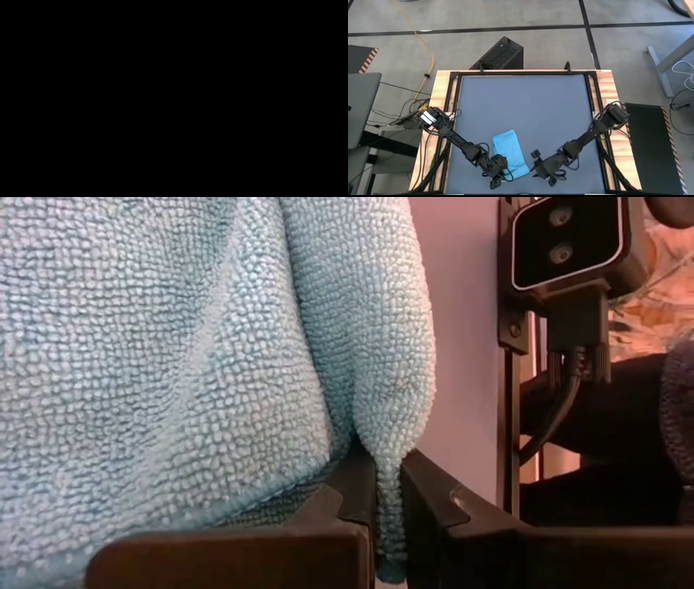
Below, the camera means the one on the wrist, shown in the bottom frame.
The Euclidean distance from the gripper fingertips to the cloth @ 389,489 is 2.1 centimeters.
